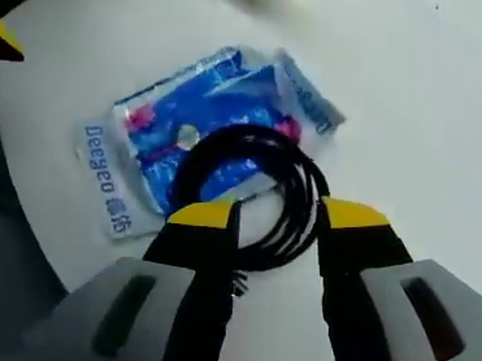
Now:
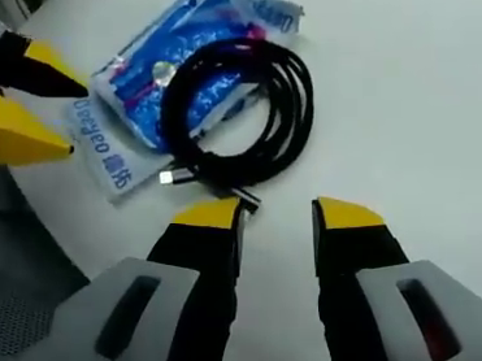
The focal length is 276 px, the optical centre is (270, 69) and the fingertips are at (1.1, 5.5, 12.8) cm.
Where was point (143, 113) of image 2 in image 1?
[157, 174]
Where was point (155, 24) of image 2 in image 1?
[191, 69]
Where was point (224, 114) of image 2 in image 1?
[237, 199]
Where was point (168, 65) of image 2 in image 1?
[194, 131]
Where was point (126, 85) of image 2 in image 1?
[146, 140]
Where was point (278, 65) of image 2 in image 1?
[303, 171]
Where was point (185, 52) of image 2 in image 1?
[215, 122]
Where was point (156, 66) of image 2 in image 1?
[182, 129]
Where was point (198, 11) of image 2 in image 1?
[240, 83]
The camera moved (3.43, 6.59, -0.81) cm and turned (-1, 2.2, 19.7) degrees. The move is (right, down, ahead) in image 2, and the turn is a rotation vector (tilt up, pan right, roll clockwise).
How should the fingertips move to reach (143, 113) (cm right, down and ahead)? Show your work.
In image 1: (157, 174)
Lens distortion: too large to triangulate
Depth ≈ 18.6 cm
Right of the camera ≈ -9.4 cm
Down from the camera ≈ 3.2 cm
Offset = (right, down, depth) − fingertips = (-9.4, 3.2, 18.6) − (1.1, 5.5, 12.8) = (-10.5, -2.3, 5.8) cm
Between the fingers? no
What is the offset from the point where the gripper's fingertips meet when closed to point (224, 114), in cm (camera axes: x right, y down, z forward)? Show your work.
In image 1: (237, 199)
Lens distortion: too large to triangulate
Depth ≈ 19.8 cm
Right of the camera = (x − centre x) × depth / focal length = (224 − 270) × 19.8 / 276 = -3.3 cm
Down from the camera = (y − centre y) × depth / focal length = (114 − 69) × 19.8 / 276 = 3.2 cm
Offset = (right, down, depth) − fingertips = (-3.3, 3.2, 19.8) − (1.1, 5.5, 12.8) = (-4.4, -2.3, 7.0) cm
Between the fingers? no
